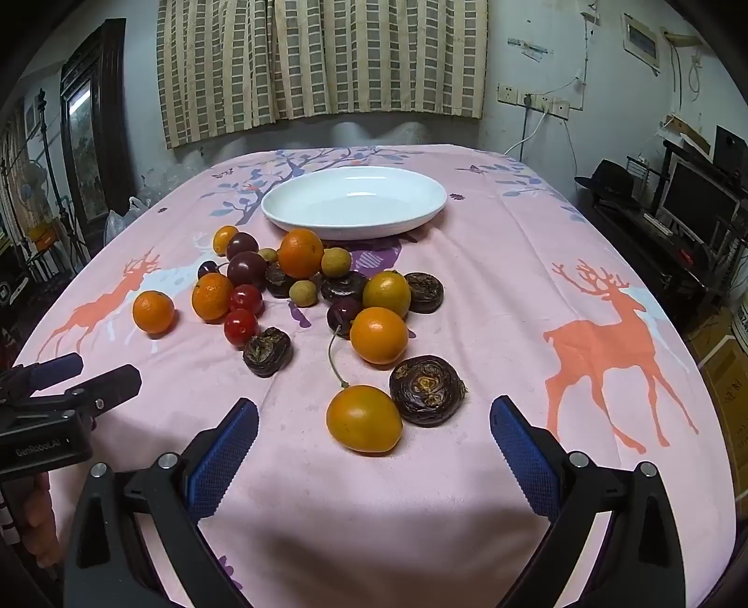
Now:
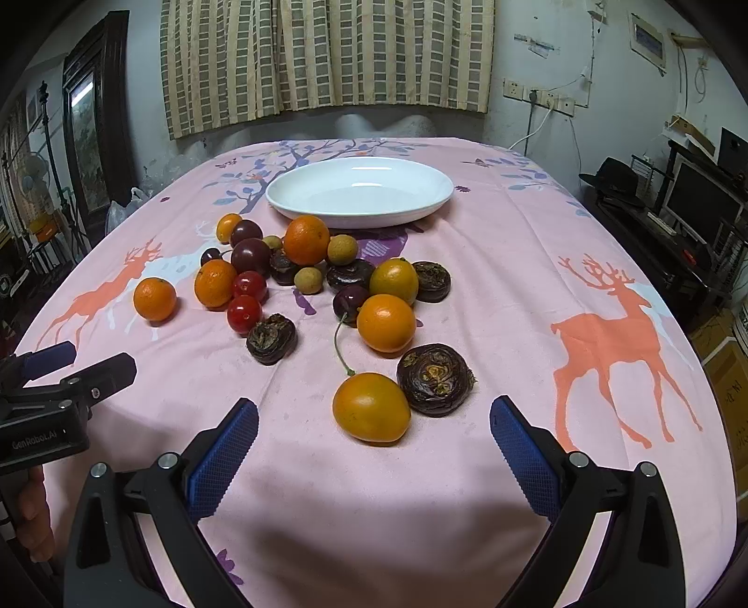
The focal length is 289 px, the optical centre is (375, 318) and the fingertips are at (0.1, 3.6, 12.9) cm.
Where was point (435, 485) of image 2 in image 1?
[427, 492]
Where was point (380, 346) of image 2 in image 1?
[373, 358]
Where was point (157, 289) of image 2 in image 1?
[156, 302]
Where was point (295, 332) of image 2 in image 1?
[290, 345]
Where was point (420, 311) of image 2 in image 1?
[413, 322]
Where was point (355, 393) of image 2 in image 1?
[348, 405]
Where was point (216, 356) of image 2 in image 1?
[214, 368]
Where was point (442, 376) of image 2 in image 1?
[433, 388]
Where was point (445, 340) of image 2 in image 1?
[436, 351]
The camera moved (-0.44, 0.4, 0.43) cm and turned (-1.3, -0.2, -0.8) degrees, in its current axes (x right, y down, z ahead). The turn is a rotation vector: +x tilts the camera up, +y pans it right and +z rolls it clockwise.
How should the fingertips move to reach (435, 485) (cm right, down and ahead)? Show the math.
In image 1: (427, 492)
Lens distortion: too large to triangulate
Depth: about 13.1 cm
Right of the camera: about 3.1 cm
Down from the camera: about 8.7 cm
From the fingertips = (right, down, depth) - fingertips = (3.1, 8.7, 13.1) - (0.1, 3.6, 12.9) = (3.0, 5.1, 0.2) cm
Between the fingers? no
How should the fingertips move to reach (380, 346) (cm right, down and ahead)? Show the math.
In image 1: (373, 358)
Lens distortion: small
With the camera's turn undone = (373, 358) rotated by (1.3, 0.2, 0.8) degrees = (374, 351)
Parallax in x = 374 - 380 = -6 px, too small to triangulate
Depth: about 18.5 cm
Right of the camera = (x - centre x) * depth / focal length = (380 - 375) * 18.5 / 289 = 0.3 cm
Down from the camera = (y - centre y) * depth / focal length = (346 - 318) * 18.5 / 289 = 1.8 cm
From the fingertips = (right, down, depth) - fingertips = (0.3, 1.8, 18.5) - (0.1, 3.6, 12.9) = (0.2, -1.8, 5.6) cm
Between the fingers? no
